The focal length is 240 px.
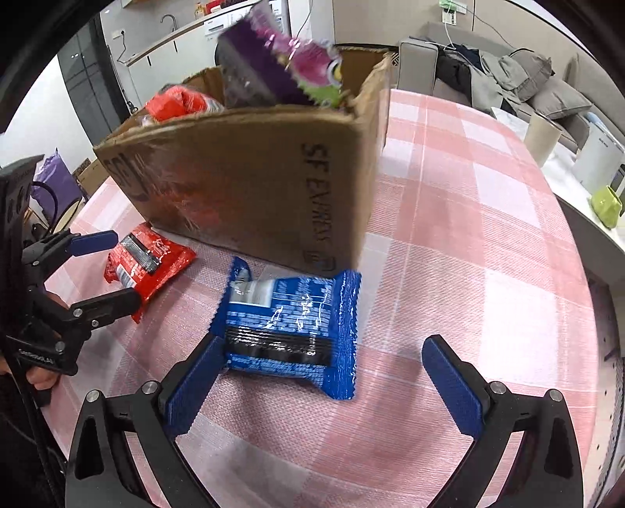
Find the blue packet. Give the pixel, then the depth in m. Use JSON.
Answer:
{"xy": [289, 328], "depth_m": 0.128}

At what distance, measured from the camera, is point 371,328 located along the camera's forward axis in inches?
5.70

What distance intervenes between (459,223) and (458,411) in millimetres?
166

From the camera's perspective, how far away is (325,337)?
0.416ft

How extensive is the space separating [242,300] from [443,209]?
0.607ft

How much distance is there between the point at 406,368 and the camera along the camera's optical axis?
0.130 meters

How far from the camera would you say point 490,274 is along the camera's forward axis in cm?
15.9

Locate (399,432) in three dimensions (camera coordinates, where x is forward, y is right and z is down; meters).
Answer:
(0.110, 0.044, 0.093)

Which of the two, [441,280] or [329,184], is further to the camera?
[441,280]

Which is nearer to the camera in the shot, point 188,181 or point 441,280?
point 188,181

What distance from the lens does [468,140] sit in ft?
0.903

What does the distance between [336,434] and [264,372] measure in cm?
5.5

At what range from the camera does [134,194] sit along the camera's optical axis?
151mm

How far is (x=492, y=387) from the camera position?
0.065 meters

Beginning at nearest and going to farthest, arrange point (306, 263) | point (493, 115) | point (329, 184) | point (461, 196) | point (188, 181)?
1. point (329, 184)
2. point (188, 181)
3. point (306, 263)
4. point (461, 196)
5. point (493, 115)

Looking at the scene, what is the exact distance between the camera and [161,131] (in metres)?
0.083

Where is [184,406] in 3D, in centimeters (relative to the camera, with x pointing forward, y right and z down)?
(6.7, -5.1, 5.0)

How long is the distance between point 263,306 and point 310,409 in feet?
0.216
